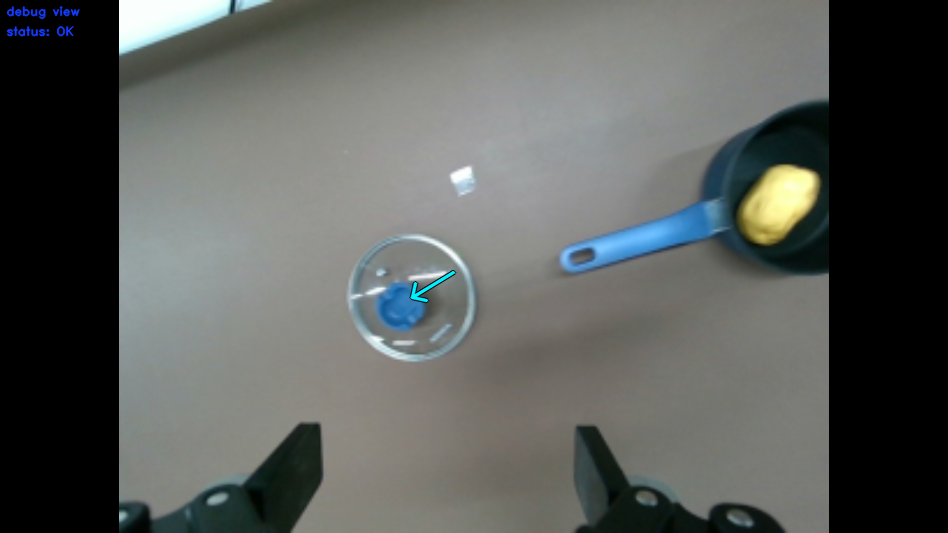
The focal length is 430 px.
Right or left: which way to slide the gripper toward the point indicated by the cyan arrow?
Left.
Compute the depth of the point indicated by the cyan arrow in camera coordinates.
Around 53.2 cm.
